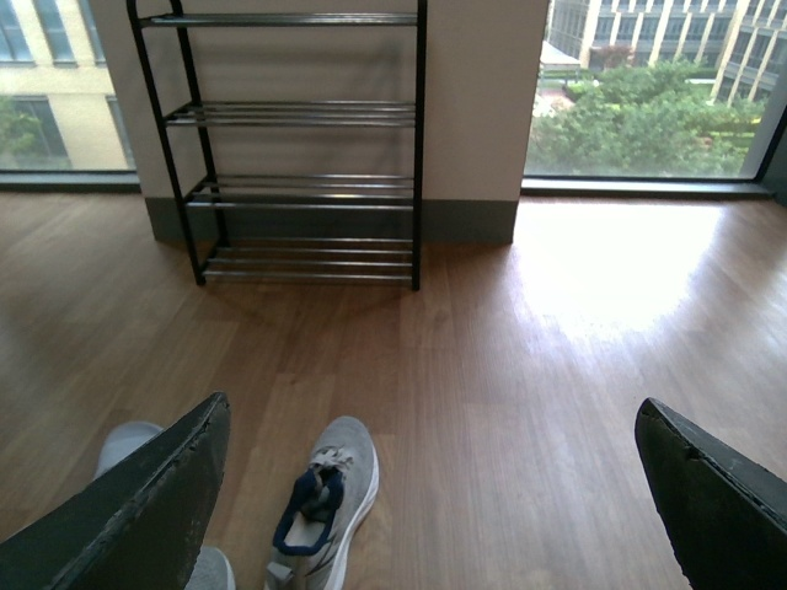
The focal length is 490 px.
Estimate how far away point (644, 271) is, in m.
1.140
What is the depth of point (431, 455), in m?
0.701
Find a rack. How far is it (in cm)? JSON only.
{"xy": [375, 258], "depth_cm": 118.5}
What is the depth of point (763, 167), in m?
1.510
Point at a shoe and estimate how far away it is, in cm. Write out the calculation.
Pixel: (335, 494)
Opposite edges: (292, 497), (359, 522)
Apparent size = √((359 - 292)² + (522 - 497)²) = 72 px
Real size ≈ 8.5 cm
Distance = focal length · real size / apparent size = 490 · 8.5 / 72 = 57.8 cm
